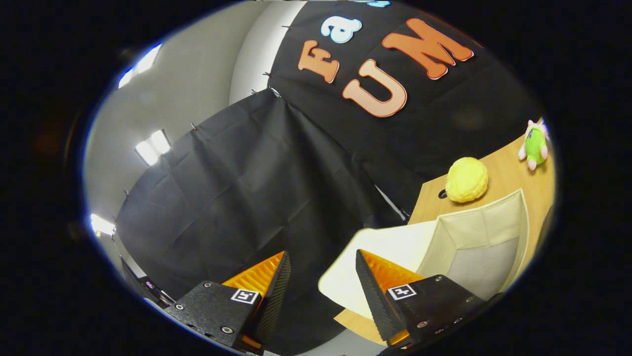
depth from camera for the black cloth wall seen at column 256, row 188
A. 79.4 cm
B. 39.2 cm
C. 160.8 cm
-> A
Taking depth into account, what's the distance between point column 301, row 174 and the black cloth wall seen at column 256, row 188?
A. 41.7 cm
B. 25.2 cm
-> B
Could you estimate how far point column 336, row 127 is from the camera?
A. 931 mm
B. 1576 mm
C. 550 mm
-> A
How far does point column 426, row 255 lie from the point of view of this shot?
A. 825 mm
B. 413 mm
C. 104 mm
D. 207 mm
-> D
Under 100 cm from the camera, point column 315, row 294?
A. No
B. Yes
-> B
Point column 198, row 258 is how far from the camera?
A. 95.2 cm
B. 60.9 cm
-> B
